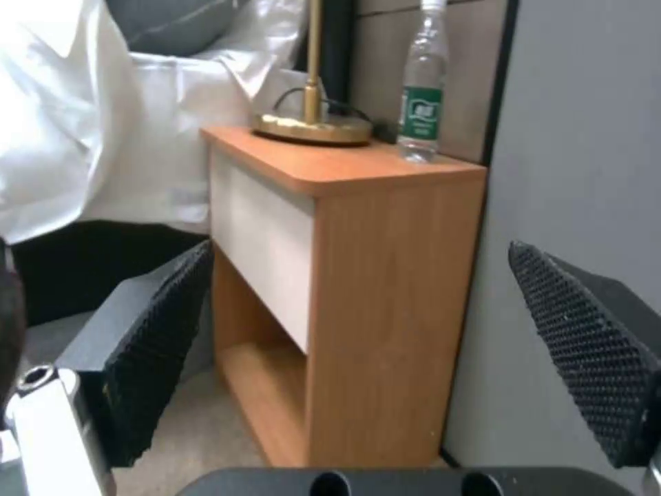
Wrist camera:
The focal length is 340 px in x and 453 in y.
[request] How far is the wooden nightstand at column 385, row 275 from me, looking through this camera?
[reply] 42.1 cm
[request] Camera distance of pixel column 365, row 124?
[reply] 58.3 cm
[request] Is pixel column 617, row 390 nearer to the camera than pixel column 609, row 103, or the other way round?
[reply] pixel column 617, row 390
[request] How far back from the lens is pixel column 242, row 152?
[reply] 44.1 cm
